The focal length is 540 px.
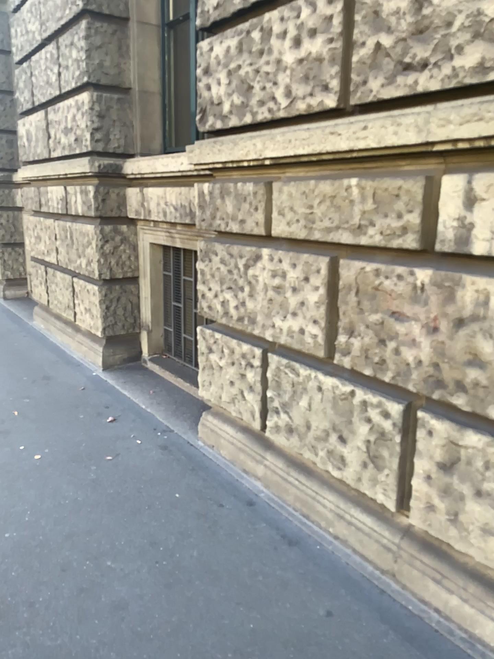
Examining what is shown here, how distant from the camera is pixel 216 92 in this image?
2.78 metres

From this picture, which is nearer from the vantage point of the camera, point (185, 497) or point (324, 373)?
point (324, 373)

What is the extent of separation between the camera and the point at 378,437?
215cm

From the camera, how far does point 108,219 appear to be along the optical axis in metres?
4.51

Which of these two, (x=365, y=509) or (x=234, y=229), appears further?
(x=234, y=229)

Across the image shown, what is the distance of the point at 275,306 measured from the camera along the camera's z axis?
261 cm

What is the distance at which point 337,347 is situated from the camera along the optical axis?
2.30m

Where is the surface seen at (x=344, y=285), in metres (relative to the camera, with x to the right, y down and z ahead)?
(0.40, -0.15, 2.20)

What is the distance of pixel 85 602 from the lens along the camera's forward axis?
6.73 feet

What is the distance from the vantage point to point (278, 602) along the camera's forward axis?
206cm

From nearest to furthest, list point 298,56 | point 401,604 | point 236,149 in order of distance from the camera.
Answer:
point 401,604 → point 298,56 → point 236,149

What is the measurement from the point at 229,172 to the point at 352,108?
0.94 meters

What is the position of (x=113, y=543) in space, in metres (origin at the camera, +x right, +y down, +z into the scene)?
(-0.59, 0.98, 2.40)

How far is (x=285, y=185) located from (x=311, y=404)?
39.1 inches

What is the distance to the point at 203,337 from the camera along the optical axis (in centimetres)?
316

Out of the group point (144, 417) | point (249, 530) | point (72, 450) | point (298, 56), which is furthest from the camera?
point (144, 417)

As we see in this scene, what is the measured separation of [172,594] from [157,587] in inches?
3.1

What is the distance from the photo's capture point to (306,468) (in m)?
2.60

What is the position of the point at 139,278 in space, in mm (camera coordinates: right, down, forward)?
(-938, -388, 4762)

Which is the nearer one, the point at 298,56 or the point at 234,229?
the point at 298,56

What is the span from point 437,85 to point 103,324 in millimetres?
3556

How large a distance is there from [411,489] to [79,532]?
1.48 meters

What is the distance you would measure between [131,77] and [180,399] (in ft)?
8.59
